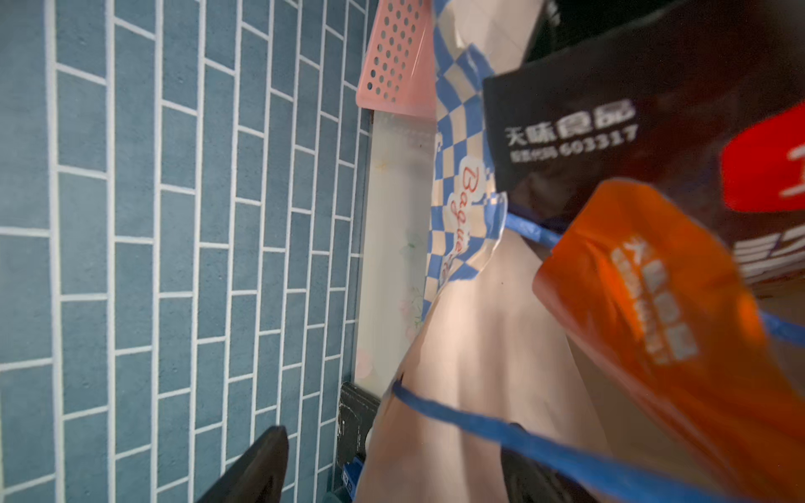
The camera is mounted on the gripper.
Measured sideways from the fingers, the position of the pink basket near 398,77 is 0.7 cm right.
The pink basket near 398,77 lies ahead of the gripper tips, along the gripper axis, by 42.5 cm.
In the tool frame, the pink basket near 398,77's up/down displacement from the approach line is 13.7 cm up.
